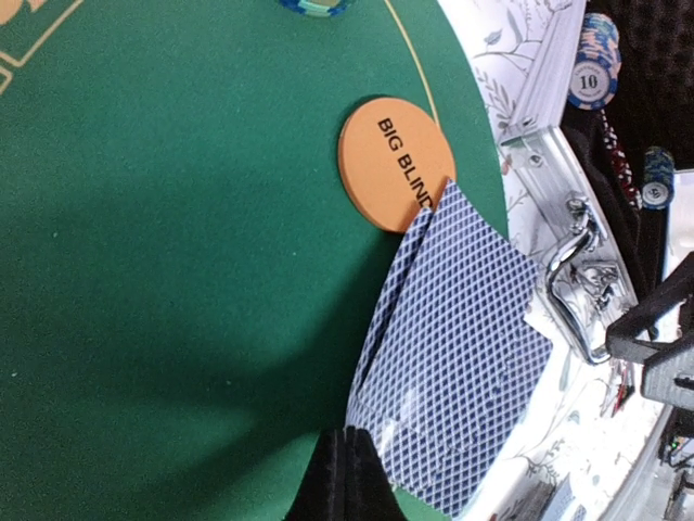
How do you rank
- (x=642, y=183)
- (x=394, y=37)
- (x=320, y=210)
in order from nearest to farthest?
(x=320, y=210), (x=394, y=37), (x=642, y=183)

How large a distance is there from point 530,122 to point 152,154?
15.3 centimetres

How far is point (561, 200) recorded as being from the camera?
0.16 meters

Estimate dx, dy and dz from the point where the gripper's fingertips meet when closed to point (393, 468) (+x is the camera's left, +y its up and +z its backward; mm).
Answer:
(-16, -20, -17)

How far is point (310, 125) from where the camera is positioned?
0.357 ft

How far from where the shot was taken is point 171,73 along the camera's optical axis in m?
0.09

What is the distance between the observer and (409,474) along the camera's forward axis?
113 mm

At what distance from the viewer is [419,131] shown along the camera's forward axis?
0.414 ft

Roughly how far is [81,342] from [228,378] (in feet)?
0.13

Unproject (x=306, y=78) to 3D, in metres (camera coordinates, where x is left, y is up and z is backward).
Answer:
(0.012, 0.057, -0.109)

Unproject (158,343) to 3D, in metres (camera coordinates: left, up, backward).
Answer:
(0.047, -0.022, -0.084)

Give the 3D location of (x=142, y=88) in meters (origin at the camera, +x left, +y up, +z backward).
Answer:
(0.055, 0.046, -0.084)

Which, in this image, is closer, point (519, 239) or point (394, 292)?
point (394, 292)

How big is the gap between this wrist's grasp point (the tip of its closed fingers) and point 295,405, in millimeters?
18

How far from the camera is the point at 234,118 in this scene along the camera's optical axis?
0.10 meters

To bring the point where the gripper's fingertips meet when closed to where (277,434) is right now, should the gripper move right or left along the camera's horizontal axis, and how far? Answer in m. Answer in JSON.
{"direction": "left", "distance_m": 0.020}

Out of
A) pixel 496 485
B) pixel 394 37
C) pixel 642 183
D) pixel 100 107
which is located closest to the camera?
pixel 100 107

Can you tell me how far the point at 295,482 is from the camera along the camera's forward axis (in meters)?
0.10

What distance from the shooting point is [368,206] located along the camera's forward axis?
0.374ft

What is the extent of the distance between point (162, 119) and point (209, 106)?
0.56 inches

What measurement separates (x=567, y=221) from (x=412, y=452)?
0.438 ft

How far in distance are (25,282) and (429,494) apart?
0.14 m

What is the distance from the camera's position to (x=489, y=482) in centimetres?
14.8

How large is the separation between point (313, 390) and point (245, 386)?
2.1cm

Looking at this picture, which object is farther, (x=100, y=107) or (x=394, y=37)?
(x=394, y=37)

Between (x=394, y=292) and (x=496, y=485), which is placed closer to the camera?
(x=394, y=292)

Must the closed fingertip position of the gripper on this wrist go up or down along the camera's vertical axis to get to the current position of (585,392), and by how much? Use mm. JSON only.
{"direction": "down", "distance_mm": 40}
